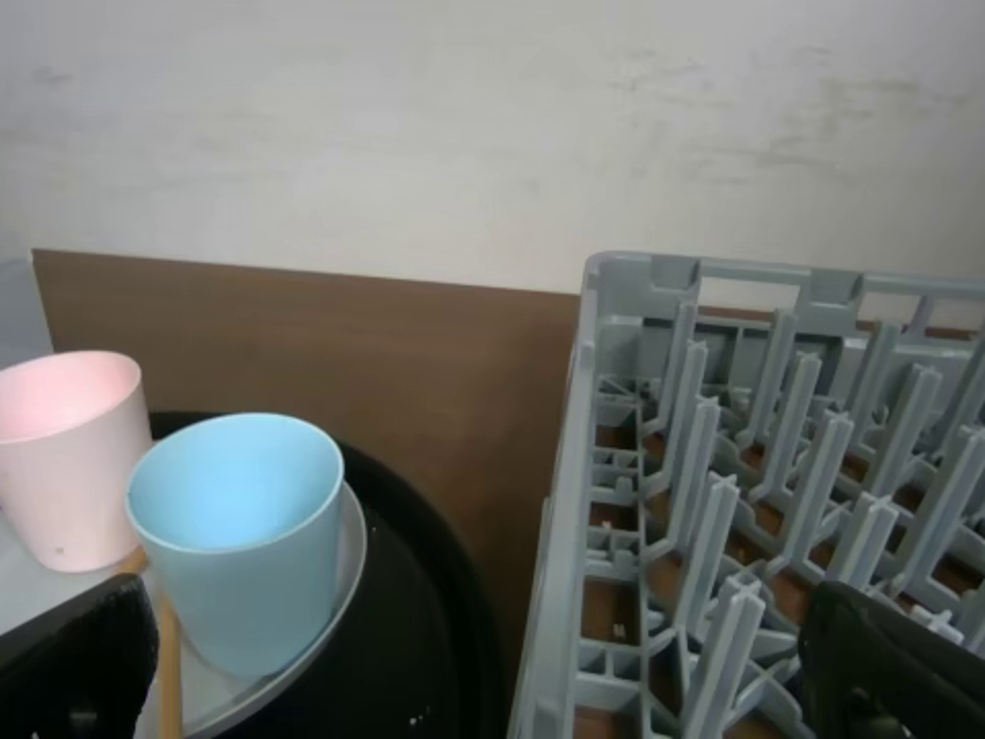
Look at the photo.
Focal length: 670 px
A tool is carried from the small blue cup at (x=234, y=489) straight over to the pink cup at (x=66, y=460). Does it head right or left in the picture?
left
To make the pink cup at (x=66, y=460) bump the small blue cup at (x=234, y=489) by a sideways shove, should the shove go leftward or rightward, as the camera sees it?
rightward
